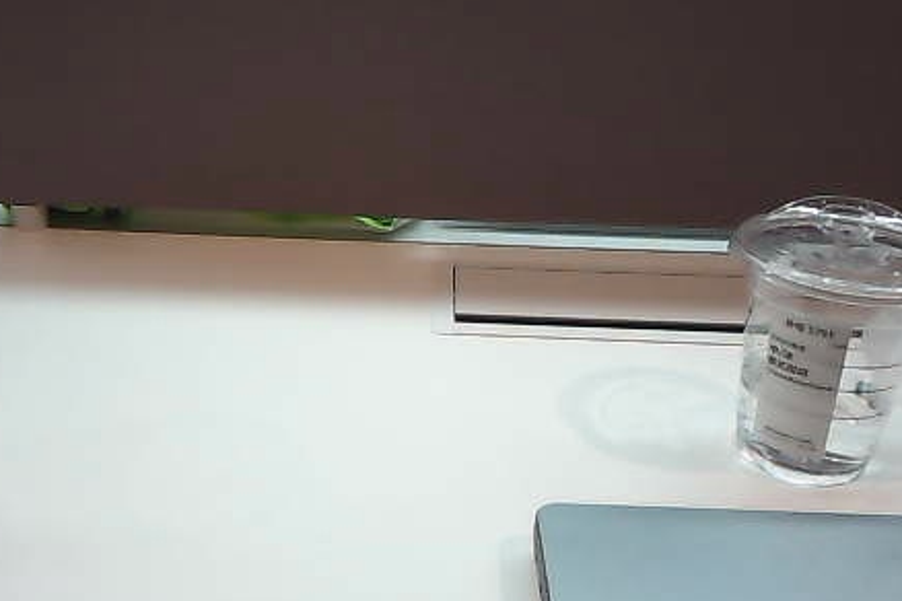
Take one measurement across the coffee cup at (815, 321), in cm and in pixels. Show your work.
Actual size ≈ 13.0 cm
Edge pixels: (743, 455), (880, 204)
Size in pixels = √((880 - 743)² + (455 - 204)²) = 286 px
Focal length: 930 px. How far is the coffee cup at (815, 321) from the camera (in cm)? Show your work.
Depth = focal length × actual size / size in pixels = 930 × 13.0 / 286 = 42.3 cm
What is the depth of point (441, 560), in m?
0.37
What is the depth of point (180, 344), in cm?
53.6
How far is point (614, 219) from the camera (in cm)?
68.0
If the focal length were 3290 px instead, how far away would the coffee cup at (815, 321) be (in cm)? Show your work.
Depth = focal length × actual size / size in pixels = 3290 × 13.0 / 286 = 149.5 cm
